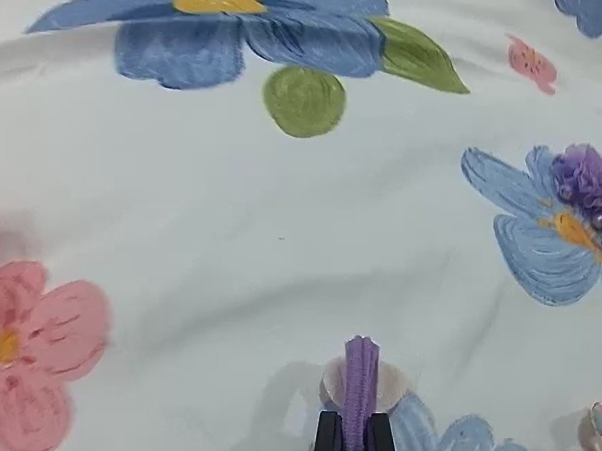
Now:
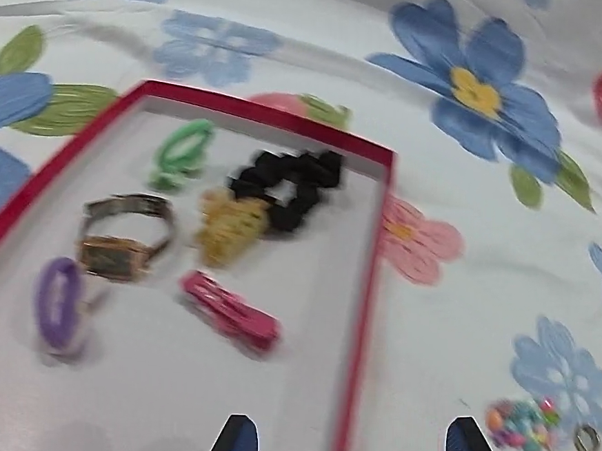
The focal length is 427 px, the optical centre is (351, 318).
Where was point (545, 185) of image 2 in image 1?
[355, 79]
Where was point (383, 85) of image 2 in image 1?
[31, 57]
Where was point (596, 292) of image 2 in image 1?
[478, 263]
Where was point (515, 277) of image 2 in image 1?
[254, 332]
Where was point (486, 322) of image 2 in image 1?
out of view
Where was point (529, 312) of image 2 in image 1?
[298, 406]
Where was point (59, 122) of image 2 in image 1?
out of view
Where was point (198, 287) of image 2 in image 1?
out of view
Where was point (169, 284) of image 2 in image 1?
out of view
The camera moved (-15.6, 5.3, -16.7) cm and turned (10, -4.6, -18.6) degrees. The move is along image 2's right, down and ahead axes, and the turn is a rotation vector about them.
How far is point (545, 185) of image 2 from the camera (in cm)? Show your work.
In image 1: (355, 79)
Lens distortion: too large to triangulate
Estimated depth ≈ 43.6 cm
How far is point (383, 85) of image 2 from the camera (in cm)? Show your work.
In image 1: (31, 57)
Lens distortion: too large to triangulate
Estimated depth ≈ 37.6 cm
